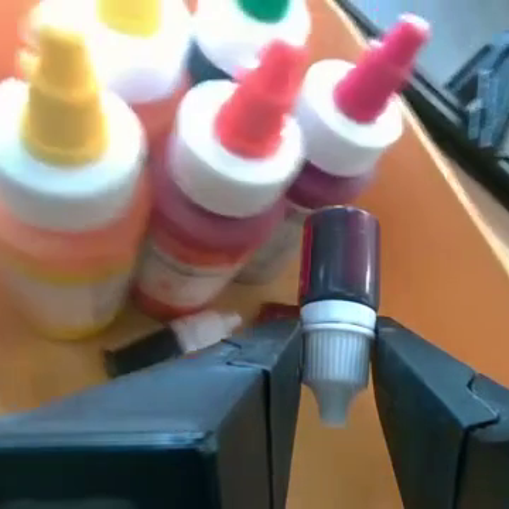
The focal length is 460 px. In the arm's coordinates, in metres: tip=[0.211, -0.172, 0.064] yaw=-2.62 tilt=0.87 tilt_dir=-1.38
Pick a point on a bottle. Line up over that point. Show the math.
Bottle: at (334, 306)
Going straight down, the gripper lands at: (341, 331)
Gap right in the image ≈ -0.008 m
Gap up in the image ≈ 0.001 m
Image right, in the arm's axes = (cos(yaw), sin(yaw)) = (cos(-2.62), sin(-2.62)) = (-0.867, -0.498)
Image up, in the arm's axes = (-sin(yaw), cos(yaw)) = (0.498, -0.867)
Move = gap right × image right + gap up × image up = -0.008 × (-0.867, -0.498) + 0.001 × (0.498, -0.867) = (0.007, 0.003) m
Goal = tip + move = (0.211, -0.172) + (0.007, 0.003) = (0.218, -0.169) m
Distance to move = √(0.007² + 0.003²) = 0.008 m
Lined up before the move (within 0.02 m)? 0.008 < 0.02, so yes
